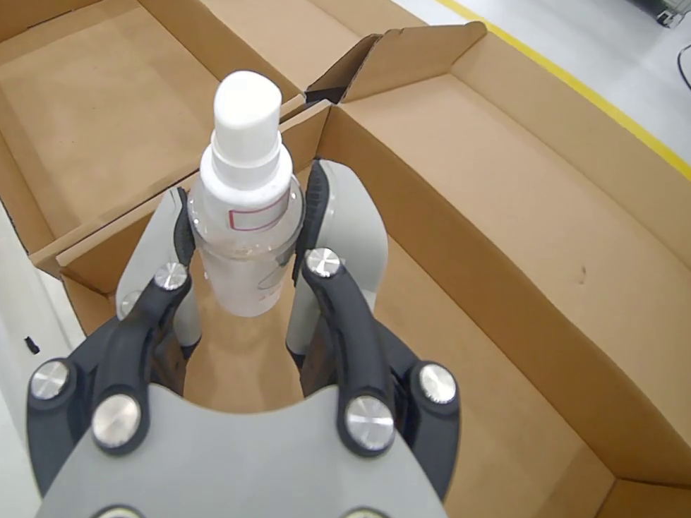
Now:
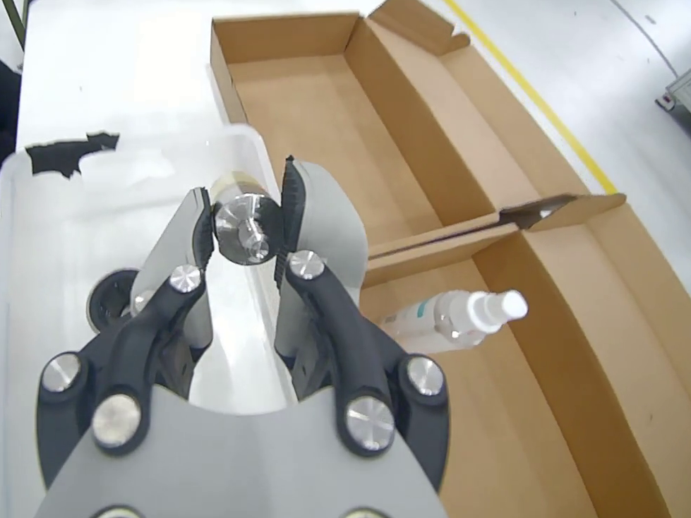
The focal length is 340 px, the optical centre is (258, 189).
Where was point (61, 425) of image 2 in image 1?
on the gripper
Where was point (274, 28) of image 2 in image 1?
out of view
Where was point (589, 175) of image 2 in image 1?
hidden
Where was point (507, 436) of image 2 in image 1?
hidden
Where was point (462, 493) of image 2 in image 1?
hidden
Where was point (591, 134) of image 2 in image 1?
[485, 3]
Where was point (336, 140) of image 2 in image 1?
[127, 88]
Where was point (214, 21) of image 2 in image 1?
out of view
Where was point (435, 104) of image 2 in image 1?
[219, 0]
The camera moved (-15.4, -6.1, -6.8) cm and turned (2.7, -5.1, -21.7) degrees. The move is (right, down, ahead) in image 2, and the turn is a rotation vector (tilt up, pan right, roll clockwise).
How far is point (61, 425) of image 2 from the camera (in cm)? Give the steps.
In image 1: it moves with the camera, so can't triangulate
Depth ≈ 6.2 cm
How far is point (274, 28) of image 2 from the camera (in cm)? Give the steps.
In image 1: out of view, so can't triangulate
Depth ≈ 43.5 cm
